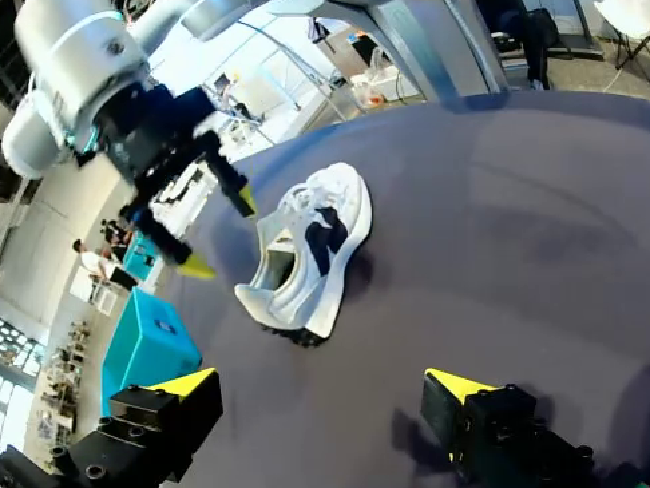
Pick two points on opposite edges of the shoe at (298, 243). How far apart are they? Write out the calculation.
Real size ≈ 13.2 cm
Edge pixels: (257, 228), (348, 263)
Size in pixels = √((348 - 257)² + (263 - 228)²) = 97 px
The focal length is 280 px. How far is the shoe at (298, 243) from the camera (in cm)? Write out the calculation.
Depth = focal length · real size / size in pixels = 280 · 13.2 / 97 = 38.1 cm
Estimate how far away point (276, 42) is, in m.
2.03
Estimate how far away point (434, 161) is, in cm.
38.6
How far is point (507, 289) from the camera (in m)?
0.24
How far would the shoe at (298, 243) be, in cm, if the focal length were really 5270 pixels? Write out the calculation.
Depth = focal length · real size / size in pixels = 5270 · 13.2 / 97 = 717.2 cm
